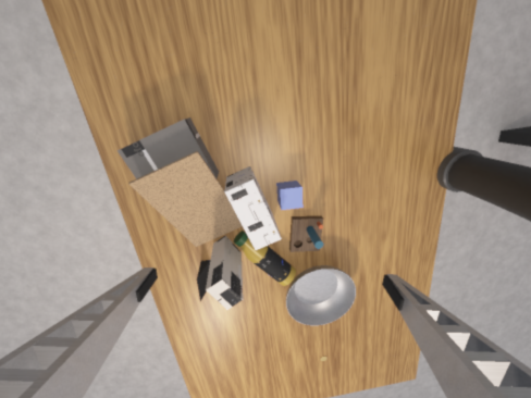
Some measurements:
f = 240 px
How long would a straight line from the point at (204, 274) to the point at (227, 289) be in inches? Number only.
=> 5
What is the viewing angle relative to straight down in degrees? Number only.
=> 22
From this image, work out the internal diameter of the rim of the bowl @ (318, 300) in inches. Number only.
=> 6
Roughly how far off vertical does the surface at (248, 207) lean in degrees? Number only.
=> 90
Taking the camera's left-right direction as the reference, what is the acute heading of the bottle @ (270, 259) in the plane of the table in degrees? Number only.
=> 46
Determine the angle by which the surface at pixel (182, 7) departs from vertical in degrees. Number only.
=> 90
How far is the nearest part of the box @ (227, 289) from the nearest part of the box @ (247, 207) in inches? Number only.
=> 2
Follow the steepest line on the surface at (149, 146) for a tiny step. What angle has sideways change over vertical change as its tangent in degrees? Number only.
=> 90
